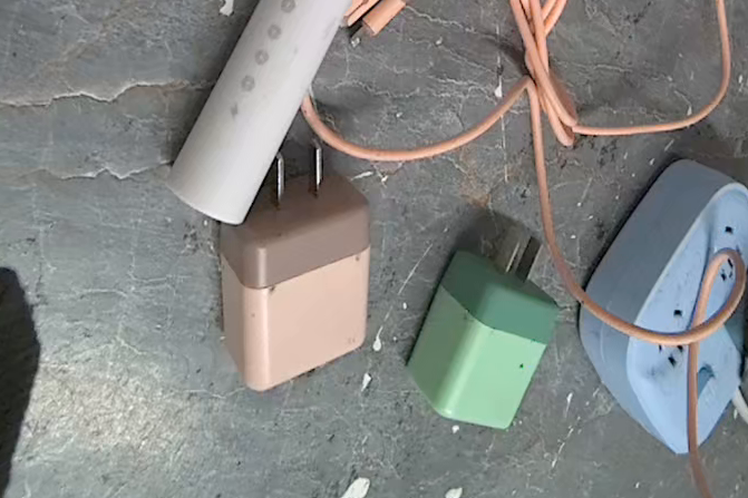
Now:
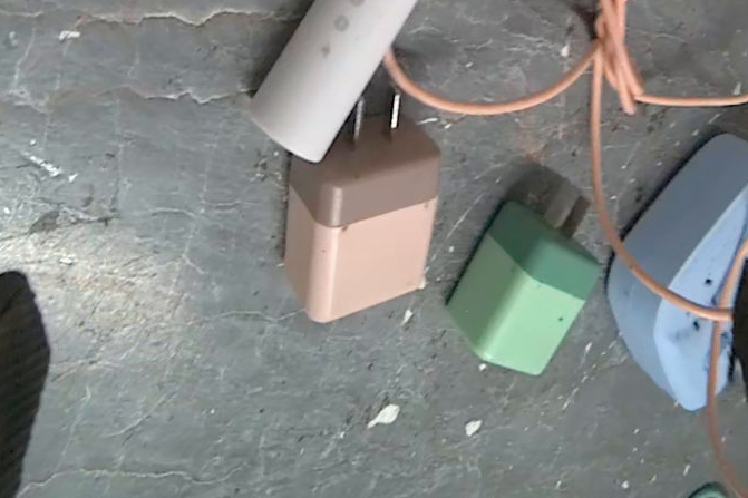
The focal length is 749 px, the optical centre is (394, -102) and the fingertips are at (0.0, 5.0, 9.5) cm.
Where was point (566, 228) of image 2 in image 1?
[519, 271]
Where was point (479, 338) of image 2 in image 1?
[438, 394]
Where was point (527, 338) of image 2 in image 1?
[489, 390]
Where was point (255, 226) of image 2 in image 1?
[191, 300]
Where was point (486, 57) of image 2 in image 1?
[416, 105]
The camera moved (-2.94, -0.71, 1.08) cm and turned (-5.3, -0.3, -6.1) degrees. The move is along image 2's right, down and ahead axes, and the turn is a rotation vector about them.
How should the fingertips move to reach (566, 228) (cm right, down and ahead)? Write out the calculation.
Match in image 1: (519, 271)
Lens distortion: small
Without the rotation = (519, 271) rotated by (5.3, 0.3, 6.1) degrees = (483, 199)
Parallax in x = 483 − 566 = -83 px
Pixels from centre = 483 − 394 = 89 px
Depth = (focal length × move right − pixels from centre × move ahead) ÷ parallax = (749 × (-2.94) − 89 × 1.08) ÷ (-83) = (-2202.06 − 96.12) ÷ (-83) = -2298.18 ÷ (-83) = 27.7 cm
Right of the camera ≈ 6.4 cm
Down from the camera ≈ 11.5 cm
Offset = (right, down, depth) − fingertips = (6.4, 11.5, 27.7) − (0.0, 5.0, 9.5) = (6.4, 6.5, 18.2) cm
Between the fingers? no
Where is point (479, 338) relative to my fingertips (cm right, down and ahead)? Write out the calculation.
Match in image 1: (438, 394)
Lens distortion: small
Without the rotation = (438, 394) rotated by (5.3, 0.3, 6.1) degrees = (393, 302)
Parallax in x = 393 − 479 = -86 px
Pixels from centre = 393 − 394 = -1 px
Depth = (focal length × move right − pixels from centre × move ahead) ÷ parallax = (749 × (-2.94) − (-1) × 1.08) ÷ (-86) = (-2202.06 − (-1.08)) ÷ (-86) = -2200.98 ÷ (-86) = 25.6 cm
Right of the camera ≈ 2.9 cm
Down from the camera ≈ 14.1 cm
Offset = (right, down, depth) − fingertips = (2.9, 14.1, 25.6) − (0.0, 5.0, 9.5) = (2.9, 9.1, 16.1) cm
Between the fingers? no
